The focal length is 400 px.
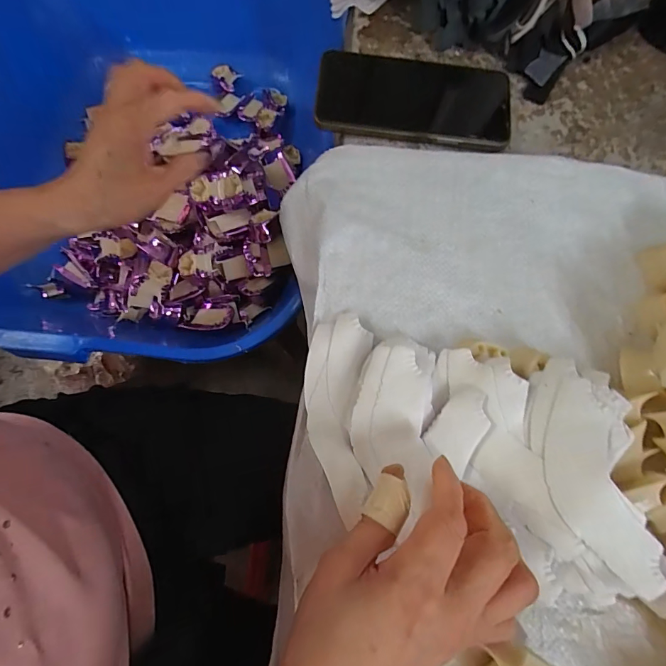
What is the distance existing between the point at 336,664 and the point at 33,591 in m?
0.166

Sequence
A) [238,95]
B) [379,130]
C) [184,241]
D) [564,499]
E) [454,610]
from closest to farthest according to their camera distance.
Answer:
[454,610], [564,499], [379,130], [184,241], [238,95]

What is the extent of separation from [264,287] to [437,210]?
8.75 inches

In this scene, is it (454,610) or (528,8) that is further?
(528,8)

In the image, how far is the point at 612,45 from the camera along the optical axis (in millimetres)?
374

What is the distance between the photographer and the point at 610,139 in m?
0.346

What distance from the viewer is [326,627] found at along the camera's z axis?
0.166 meters

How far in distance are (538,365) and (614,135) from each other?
0.241 meters

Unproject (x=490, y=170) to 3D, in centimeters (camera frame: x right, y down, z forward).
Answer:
(12.5, -12.8, 31.4)

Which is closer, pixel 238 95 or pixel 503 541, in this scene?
pixel 503 541

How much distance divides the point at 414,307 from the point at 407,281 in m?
0.021

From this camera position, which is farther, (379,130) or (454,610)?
(379,130)

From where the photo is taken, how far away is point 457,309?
29.9cm

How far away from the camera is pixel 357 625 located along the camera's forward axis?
0.528 feet

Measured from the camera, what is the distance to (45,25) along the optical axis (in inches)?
24.81

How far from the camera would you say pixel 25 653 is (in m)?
0.193

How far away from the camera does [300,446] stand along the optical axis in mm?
281

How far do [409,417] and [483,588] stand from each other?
0.308 feet

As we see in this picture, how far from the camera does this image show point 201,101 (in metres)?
0.289

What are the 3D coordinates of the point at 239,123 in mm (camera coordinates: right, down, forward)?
(-148, -332, 630)

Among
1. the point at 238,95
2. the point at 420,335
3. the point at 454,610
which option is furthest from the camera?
the point at 238,95

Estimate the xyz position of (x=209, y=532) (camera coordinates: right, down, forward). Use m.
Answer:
(-0.127, 0.205, 0.407)

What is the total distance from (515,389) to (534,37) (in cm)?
31.7
